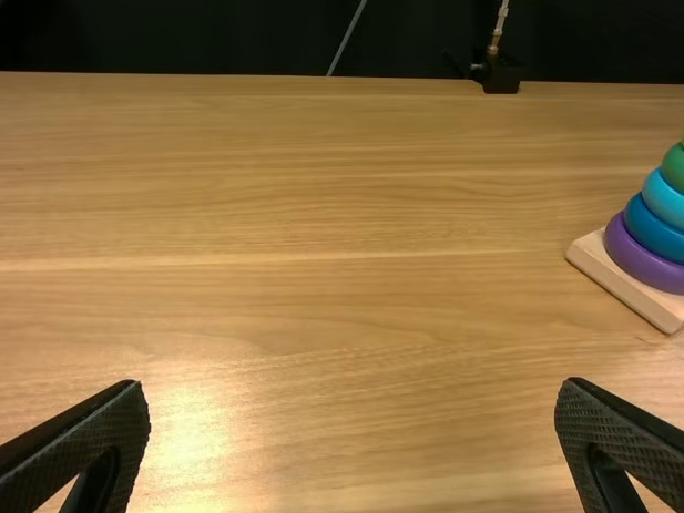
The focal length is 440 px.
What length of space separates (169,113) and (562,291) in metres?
0.426

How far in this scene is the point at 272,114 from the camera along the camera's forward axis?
483mm

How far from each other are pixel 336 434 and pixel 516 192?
27.9 centimetres

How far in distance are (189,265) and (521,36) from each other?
612 millimetres

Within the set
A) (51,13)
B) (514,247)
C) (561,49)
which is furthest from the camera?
(561,49)

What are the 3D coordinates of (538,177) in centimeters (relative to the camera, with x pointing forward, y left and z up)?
(41.3, -18.9, 7.6)

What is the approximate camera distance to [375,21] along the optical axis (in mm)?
596

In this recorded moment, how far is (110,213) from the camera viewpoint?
0.341 meters

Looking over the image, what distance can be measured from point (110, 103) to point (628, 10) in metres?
0.741

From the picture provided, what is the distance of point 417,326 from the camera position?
0.889 ft

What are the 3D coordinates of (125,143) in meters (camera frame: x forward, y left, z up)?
(0.421, 0.210, 0.110)

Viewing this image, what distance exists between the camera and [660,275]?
268 millimetres

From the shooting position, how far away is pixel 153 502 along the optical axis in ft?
0.626

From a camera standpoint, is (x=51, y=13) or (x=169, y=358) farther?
(x=51, y=13)

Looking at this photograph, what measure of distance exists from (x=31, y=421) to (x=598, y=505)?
9.75 inches

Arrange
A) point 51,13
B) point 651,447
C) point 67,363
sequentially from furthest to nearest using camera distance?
point 51,13 → point 67,363 → point 651,447

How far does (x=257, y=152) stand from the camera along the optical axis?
421 millimetres

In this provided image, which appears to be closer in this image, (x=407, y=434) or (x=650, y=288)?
(x=407, y=434)

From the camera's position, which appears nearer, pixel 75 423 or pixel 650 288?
pixel 75 423

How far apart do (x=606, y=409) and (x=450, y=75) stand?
0.648 metres

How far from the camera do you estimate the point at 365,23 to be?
0.595m

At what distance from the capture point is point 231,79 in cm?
55.4

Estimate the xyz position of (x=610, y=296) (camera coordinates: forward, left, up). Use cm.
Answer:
(29.7, -18.7, -2.8)
